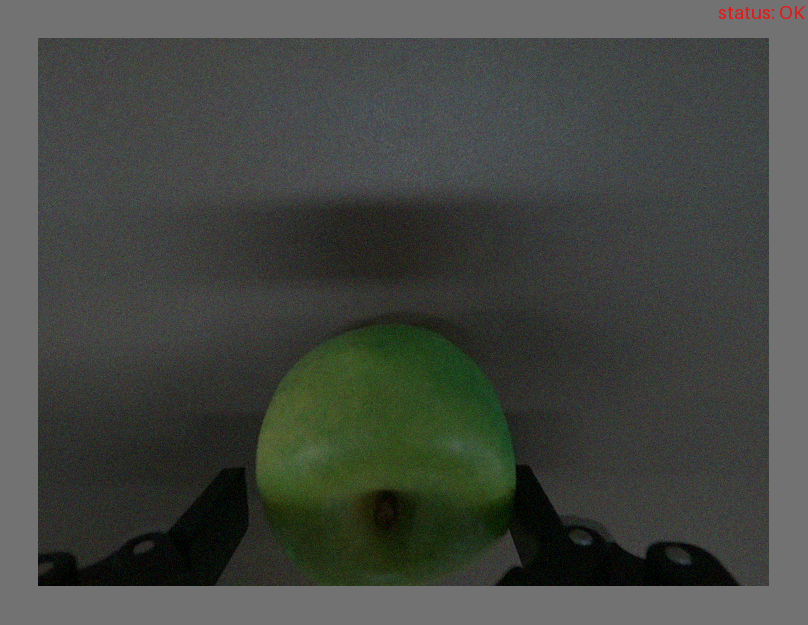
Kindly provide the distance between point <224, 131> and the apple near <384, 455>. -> 4.9 inches
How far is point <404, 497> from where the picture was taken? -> 4.7 inches
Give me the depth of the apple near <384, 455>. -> 4.3 inches
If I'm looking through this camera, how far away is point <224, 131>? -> 6.1 inches
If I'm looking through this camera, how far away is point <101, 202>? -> 6.4 inches
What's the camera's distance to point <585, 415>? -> 7.1 inches
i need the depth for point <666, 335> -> 6.8 inches
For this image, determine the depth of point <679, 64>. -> 5.8 inches
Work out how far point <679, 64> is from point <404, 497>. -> 6.5 inches
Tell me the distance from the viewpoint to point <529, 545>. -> 4.8 inches
